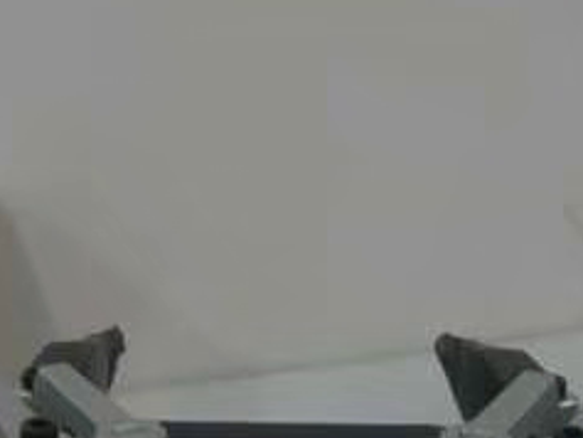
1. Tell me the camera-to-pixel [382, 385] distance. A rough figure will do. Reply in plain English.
About 685 mm from the camera.
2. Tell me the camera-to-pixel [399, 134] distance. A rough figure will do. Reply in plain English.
About 699 mm from the camera.
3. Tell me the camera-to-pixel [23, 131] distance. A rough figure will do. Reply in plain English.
About 714 mm from the camera.
